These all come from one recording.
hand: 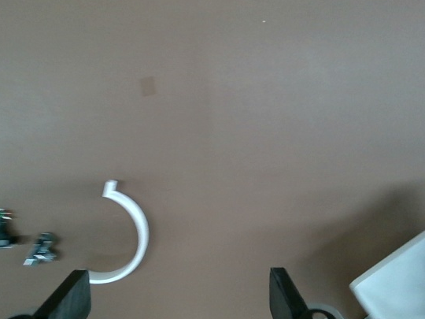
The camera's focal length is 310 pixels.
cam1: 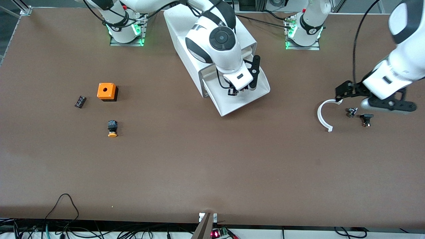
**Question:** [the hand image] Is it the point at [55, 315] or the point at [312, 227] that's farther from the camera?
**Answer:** The point at [312, 227]

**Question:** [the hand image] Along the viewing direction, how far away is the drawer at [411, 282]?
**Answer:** 40.1 centimetres

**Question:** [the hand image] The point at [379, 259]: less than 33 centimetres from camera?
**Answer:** No

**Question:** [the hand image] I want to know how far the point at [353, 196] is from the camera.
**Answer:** 53.9 centimetres

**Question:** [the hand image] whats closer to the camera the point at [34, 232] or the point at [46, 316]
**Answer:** The point at [46, 316]

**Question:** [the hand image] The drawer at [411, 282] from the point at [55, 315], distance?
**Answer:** 44.1 centimetres

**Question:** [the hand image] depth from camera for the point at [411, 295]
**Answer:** 40.6 centimetres

